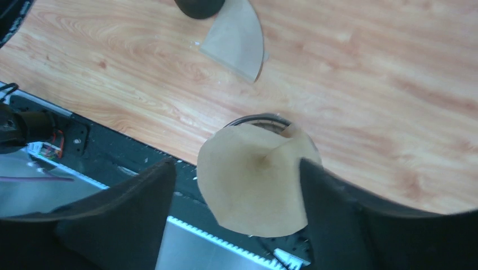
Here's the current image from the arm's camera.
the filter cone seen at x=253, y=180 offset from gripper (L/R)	2.1 cm right
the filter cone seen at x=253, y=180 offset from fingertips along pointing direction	2.5 cm
